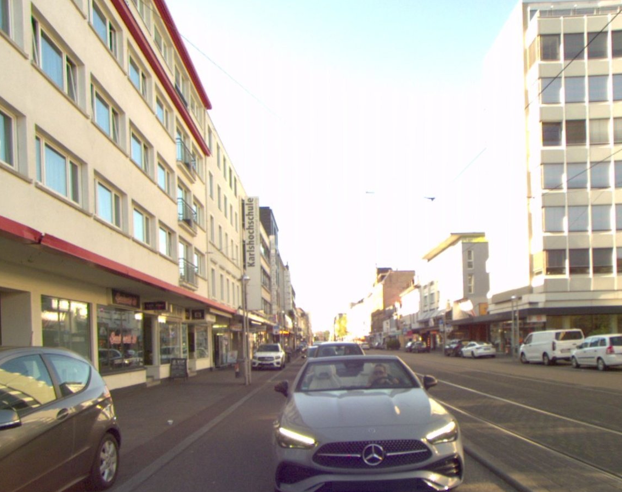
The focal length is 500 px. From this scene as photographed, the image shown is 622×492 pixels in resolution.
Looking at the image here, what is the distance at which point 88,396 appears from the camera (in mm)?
5251

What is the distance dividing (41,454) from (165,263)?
1809 cm

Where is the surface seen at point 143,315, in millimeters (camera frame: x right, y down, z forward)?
(-6171, 2659, 18741)

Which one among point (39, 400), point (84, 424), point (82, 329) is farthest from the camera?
point (82, 329)

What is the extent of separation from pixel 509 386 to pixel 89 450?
13.7 meters

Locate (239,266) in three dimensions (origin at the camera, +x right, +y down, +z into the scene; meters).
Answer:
(-5.74, 1.88, 42.08)

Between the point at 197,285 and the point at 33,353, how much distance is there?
1554cm

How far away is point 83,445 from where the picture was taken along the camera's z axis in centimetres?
474

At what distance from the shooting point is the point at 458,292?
5891 cm

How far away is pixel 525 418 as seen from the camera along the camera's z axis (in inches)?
359

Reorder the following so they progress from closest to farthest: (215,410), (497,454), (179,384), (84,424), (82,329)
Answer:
(84,424)
(497,454)
(215,410)
(82,329)
(179,384)

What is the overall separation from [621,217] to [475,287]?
2127 centimetres

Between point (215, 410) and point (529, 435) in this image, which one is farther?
point (215, 410)

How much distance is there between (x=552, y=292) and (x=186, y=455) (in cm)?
3544

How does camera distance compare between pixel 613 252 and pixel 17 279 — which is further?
pixel 613 252

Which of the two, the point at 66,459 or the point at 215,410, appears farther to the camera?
the point at 215,410

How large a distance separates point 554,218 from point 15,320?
3632 cm

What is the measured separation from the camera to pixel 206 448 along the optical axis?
7.98 metres

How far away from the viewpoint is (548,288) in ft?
120

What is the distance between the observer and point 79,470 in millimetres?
4632

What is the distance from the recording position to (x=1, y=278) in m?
10.6

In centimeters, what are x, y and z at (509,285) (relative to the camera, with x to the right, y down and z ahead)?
(1734, 353, 4289)

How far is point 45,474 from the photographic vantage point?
398 centimetres
